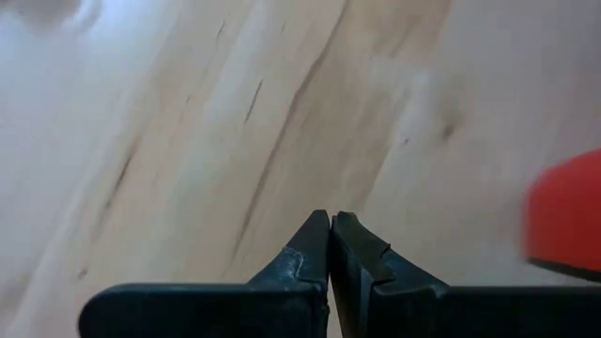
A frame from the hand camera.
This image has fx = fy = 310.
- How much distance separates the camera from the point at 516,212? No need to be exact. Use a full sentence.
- The camera sees the point at 516,212 at a depth of 0.12m.
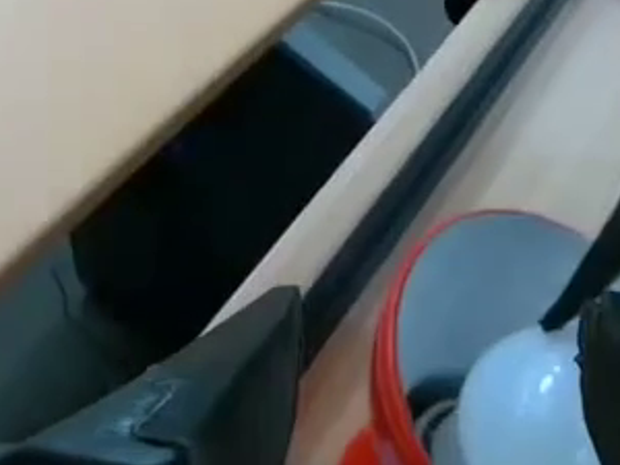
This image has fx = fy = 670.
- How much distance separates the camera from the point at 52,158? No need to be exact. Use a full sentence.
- The camera sees the point at 52,158 at a depth of 0.32m.
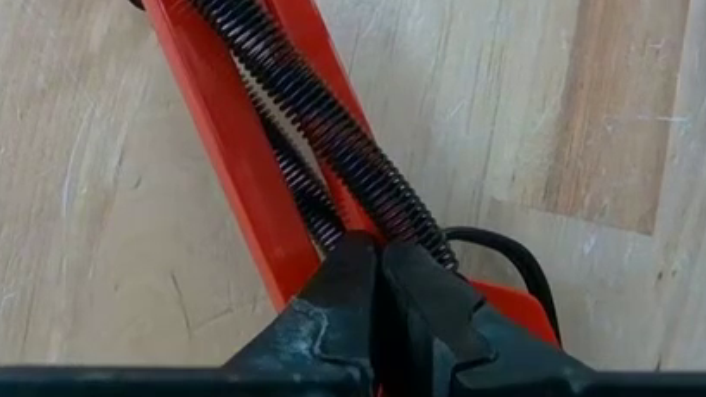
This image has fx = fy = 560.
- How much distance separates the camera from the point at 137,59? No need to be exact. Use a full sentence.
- The camera sees the point at 137,59 at a depth of 0.12m.
